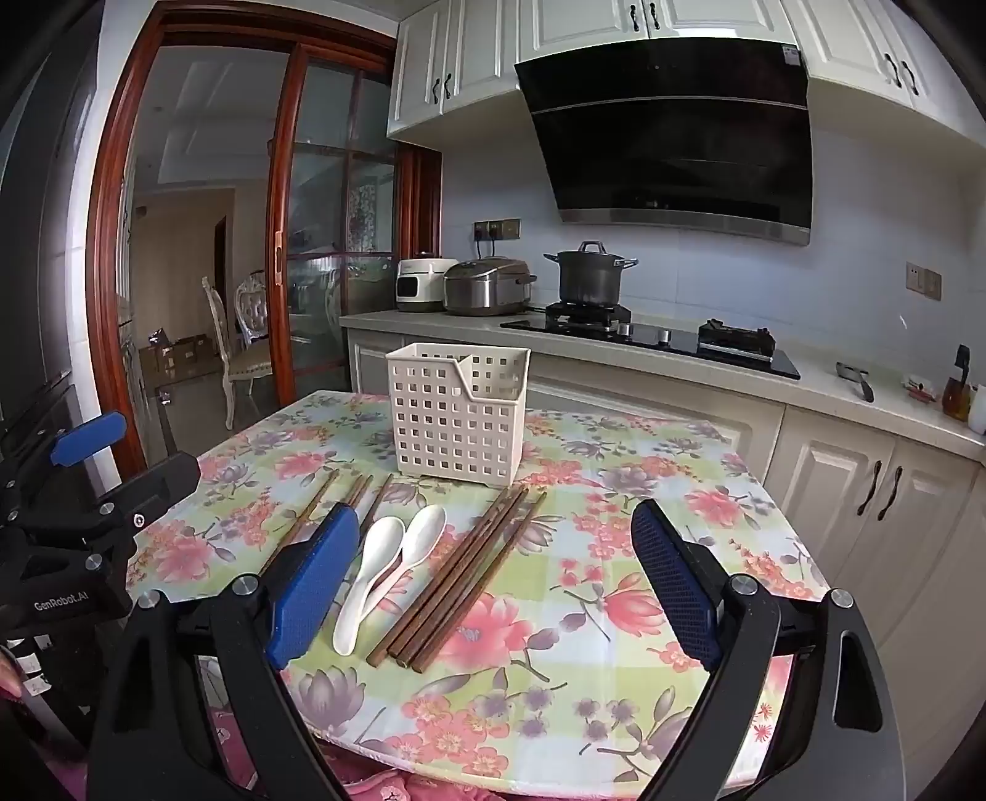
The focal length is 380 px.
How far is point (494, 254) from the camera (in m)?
1.619
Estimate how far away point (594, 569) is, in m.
0.304
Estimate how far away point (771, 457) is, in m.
0.644
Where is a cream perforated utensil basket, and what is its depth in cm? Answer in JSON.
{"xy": [456, 398], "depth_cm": 39.9}
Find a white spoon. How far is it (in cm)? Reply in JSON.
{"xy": [381, 546], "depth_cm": 31.3}
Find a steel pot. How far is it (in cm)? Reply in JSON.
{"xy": [590, 273], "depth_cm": 102.2}
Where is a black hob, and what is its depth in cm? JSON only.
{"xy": [562, 318], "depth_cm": 112.1}
